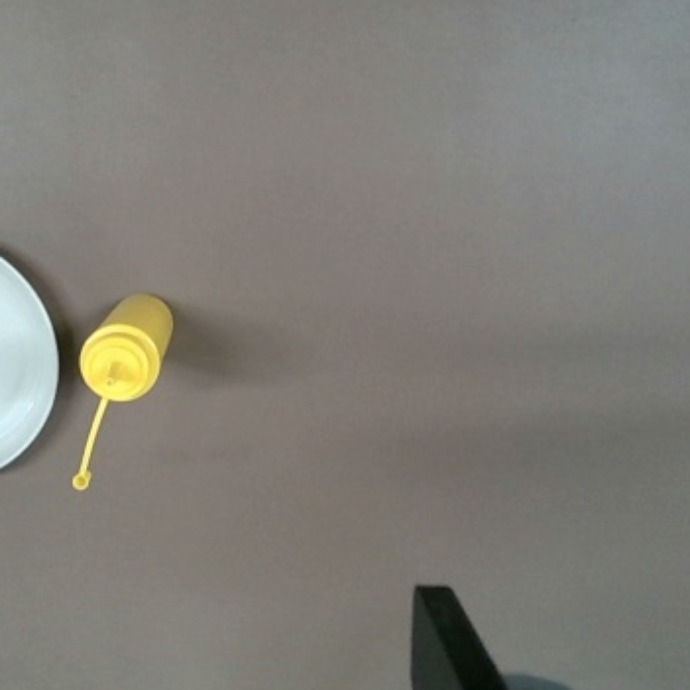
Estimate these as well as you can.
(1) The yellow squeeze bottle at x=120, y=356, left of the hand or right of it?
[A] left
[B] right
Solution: [A]
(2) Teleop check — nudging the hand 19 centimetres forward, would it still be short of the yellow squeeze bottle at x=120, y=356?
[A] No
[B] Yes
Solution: [B]
